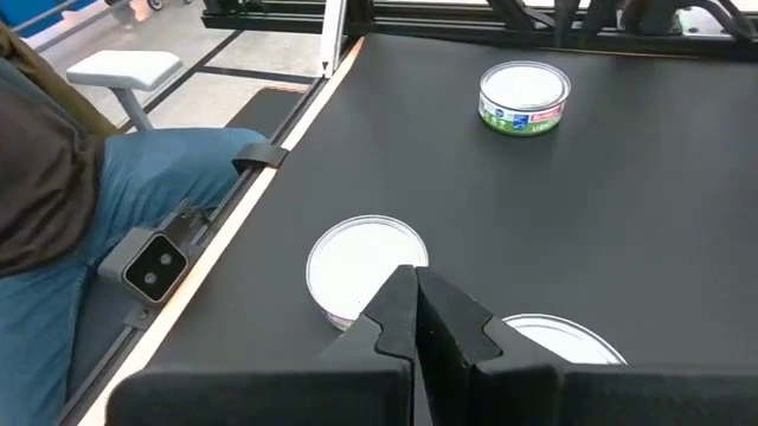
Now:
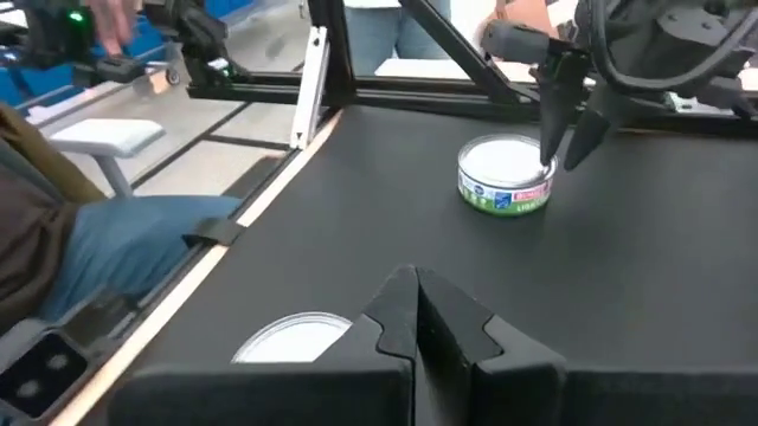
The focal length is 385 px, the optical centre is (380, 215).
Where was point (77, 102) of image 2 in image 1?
[58, 32]
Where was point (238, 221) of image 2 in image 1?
[282, 146]
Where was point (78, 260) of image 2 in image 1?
[114, 190]
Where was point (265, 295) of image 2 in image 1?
[318, 207]
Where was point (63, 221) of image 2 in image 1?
[94, 152]
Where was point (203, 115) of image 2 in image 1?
[193, 45]
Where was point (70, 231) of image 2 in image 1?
[102, 162]
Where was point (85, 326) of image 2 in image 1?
[178, 231]
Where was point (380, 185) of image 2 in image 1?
[407, 111]
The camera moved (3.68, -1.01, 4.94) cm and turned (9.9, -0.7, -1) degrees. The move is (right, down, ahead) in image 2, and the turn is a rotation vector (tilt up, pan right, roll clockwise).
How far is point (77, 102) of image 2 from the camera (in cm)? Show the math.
Match in image 1: (58, 32)
Lens distortion: small
With the camera's turn undone = (58, 32) rotated by (-9.9, 0.7, 1) degrees = (88, 104)
Disparity in x = 88 − 77 = 11 px
Pixels from centre = 88 − 380 = -292 px
Depth = (focal length × move right − pixels from centre × move ahead) ÷ disparity = (385 × 3.68 − (-292) × 4.94) ÷ 11 = (1416.8 − (-1442.48)) ÷ 11 = 2859.28 ÷ 11 = 259.9 cm
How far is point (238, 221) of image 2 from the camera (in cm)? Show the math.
Match in image 1: (282, 146)
Lens distortion: small
With the camera's turn undone = (282, 146) rotated by (-9.9, 0.7, 1) degrees = (289, 212)
Disparity in x = 289 − 238 = 51 px
Pixels from centre = 289 − 380 = -91 px
Depth = (focal length × move right − pixels from centre × move ahead) ÷ disparity = (385 × 3.68 − (-91) × 4.94) ÷ 51 = (1416.8 − (-449.54)) ÷ 51 = 1866.34 ÷ 51 = 36.6 cm
